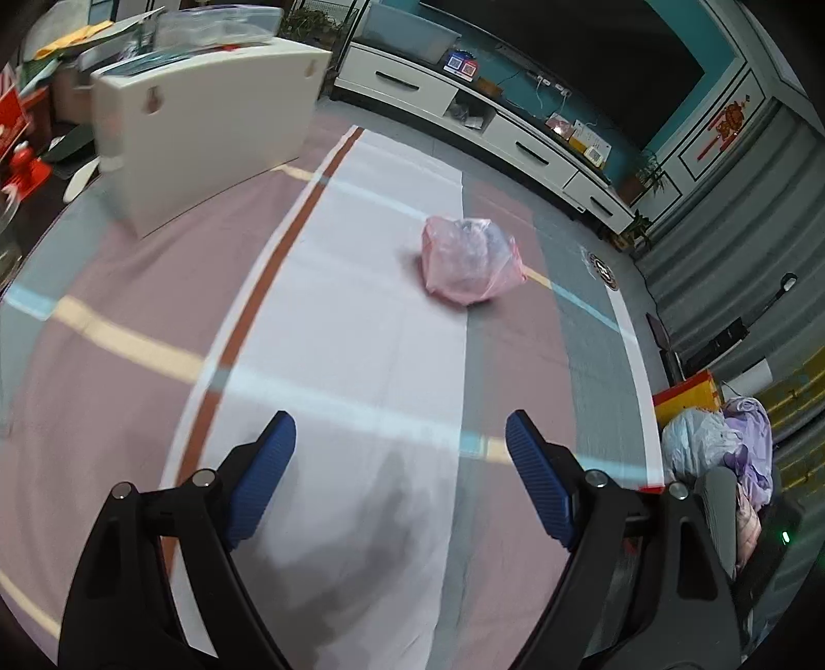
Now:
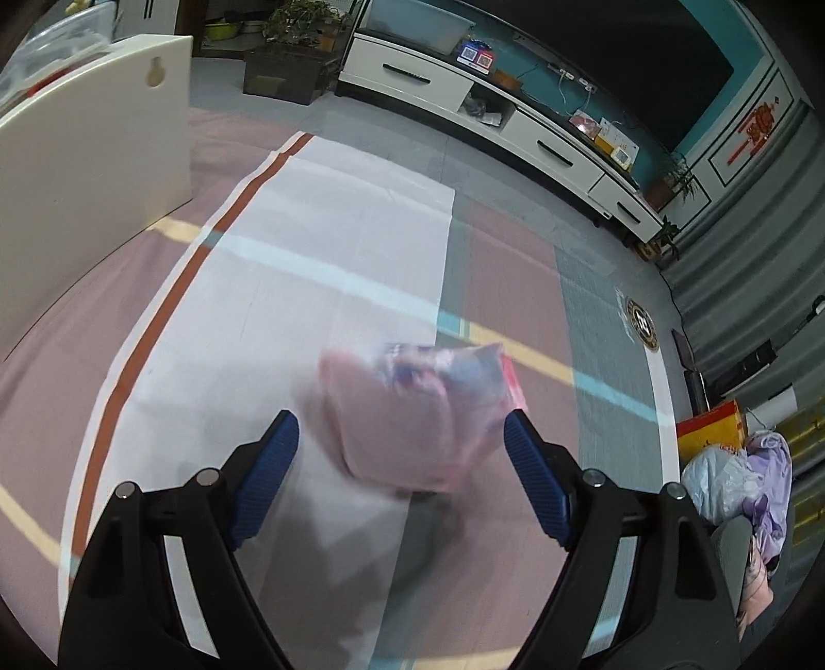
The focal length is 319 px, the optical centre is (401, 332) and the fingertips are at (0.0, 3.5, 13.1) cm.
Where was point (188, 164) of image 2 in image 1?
[304, 133]
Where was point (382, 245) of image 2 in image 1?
[426, 196]
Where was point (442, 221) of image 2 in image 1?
[457, 188]
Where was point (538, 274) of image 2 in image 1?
[522, 226]
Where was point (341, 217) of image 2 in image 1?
[399, 179]
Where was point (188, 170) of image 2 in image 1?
[303, 138]
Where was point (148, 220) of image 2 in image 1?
[272, 164]
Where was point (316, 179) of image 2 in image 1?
[377, 155]
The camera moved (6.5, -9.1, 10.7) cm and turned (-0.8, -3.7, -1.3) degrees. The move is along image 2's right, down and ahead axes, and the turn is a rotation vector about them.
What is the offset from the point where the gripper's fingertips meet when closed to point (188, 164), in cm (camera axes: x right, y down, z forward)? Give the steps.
Match in image 1: (304, 133)
Lens distortion: too large to triangulate
Depth by eye ≈ 15.1 cm
Right of the camera ≈ -13.8 cm
Down from the camera ≈ -11.0 cm
Offset = (right, down, depth) − fingertips = (-13.8, -11.0, 15.1) − (0.0, 3.5, 13.1) = (-13.8, -14.5, 2.0) cm
Would the fingertips close on that exact spot? no
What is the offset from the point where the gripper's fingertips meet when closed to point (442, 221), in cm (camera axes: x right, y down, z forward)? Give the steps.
Match in image 1: (457, 188)
Lens distortion: too large to triangulate
Depth by eye ≈ 25.1 cm
Right of the camera ≈ 3.4 cm
Down from the camera ≈ -9.2 cm
Offset = (right, down, depth) − fingertips = (3.4, -9.2, 25.1) − (0.0, 3.5, 13.1) = (3.4, -12.7, 12.0) cm
Would the fingertips close on that exact spot? no
